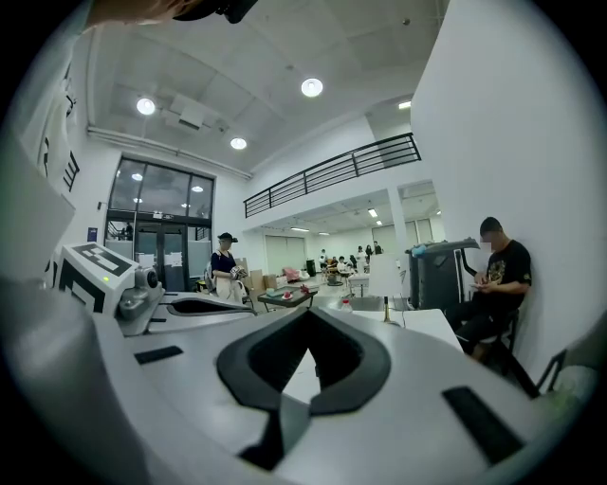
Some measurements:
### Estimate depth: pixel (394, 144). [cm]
About 269 cm.

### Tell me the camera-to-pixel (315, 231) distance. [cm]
About 610 cm.

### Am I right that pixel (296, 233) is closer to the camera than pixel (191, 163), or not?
No.

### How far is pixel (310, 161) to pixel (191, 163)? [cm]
About 429 cm.

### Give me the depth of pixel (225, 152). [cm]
About 467 cm.

